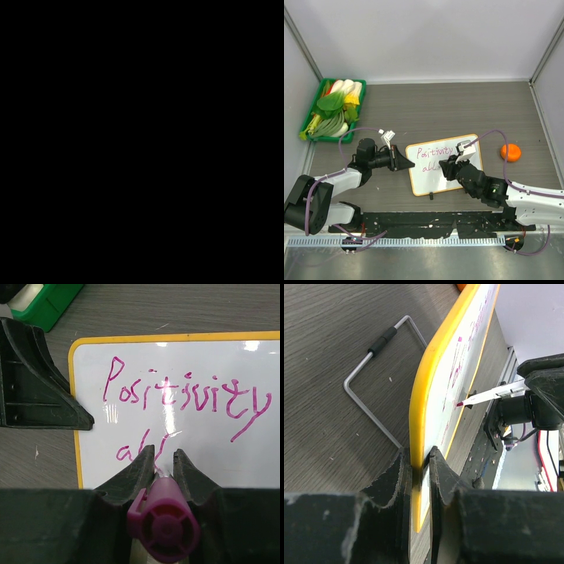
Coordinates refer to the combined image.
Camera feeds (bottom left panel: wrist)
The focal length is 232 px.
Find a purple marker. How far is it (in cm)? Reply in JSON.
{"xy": [161, 521], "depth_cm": 5.6}
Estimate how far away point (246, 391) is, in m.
0.166
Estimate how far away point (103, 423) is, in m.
0.228
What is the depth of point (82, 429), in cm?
23.1
